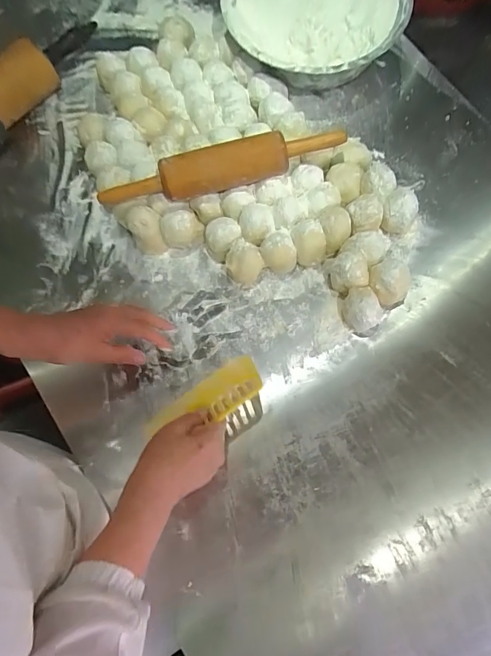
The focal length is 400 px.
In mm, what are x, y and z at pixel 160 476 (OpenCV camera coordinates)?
(-82, 146, 386)

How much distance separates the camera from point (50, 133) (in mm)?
722

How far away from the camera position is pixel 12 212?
68.5 cm

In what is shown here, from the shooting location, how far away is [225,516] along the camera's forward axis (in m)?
0.491

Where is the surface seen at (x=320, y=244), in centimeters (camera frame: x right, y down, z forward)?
(10.5, -11.3, 55.6)

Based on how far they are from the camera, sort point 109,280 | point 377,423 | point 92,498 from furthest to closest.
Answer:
point 109,280
point 377,423
point 92,498

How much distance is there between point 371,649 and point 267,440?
0.909 ft

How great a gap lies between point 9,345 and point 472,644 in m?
0.617

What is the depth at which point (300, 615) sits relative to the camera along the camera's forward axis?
44.7 cm

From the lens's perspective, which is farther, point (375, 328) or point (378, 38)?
point (378, 38)

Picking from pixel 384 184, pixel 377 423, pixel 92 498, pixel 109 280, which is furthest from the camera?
pixel 109 280

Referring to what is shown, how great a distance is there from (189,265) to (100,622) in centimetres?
45.3

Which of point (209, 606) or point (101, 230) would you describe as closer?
point (209, 606)

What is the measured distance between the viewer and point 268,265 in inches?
22.96

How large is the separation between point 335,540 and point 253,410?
198 mm

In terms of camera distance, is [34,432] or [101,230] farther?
[101,230]

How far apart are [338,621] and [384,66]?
833 millimetres

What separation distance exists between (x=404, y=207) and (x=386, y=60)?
0.302 m

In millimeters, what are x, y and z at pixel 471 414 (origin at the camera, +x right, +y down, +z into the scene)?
(303, 116, 493)

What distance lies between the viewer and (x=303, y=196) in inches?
23.20

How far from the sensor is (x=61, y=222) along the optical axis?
667mm

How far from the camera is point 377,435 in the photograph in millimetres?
502

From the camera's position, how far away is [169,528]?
490 mm
